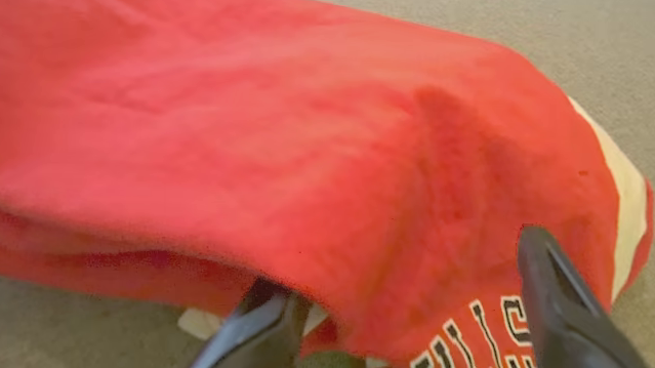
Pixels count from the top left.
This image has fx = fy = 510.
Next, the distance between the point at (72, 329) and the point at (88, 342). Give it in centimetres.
0.6 centimeters.
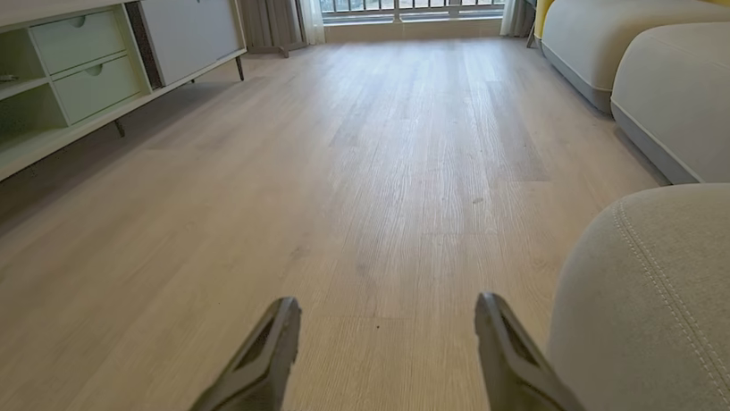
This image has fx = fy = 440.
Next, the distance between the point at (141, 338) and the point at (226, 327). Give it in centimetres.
16.4 centimeters.
